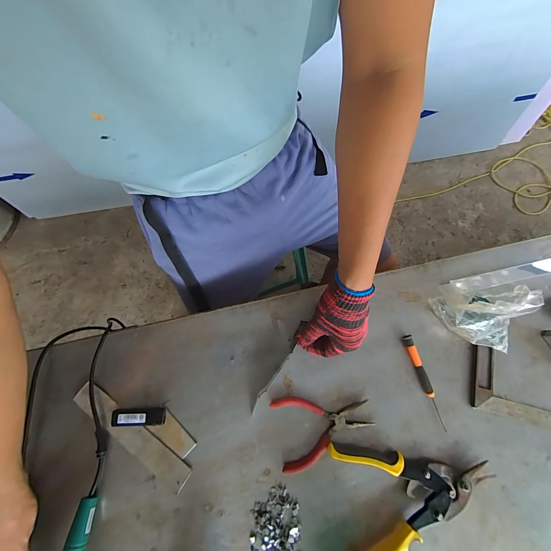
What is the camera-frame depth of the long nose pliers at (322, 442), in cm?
40.9
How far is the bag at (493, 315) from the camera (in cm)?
42.1
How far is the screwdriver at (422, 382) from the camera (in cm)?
42.5
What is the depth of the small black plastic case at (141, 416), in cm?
41.1
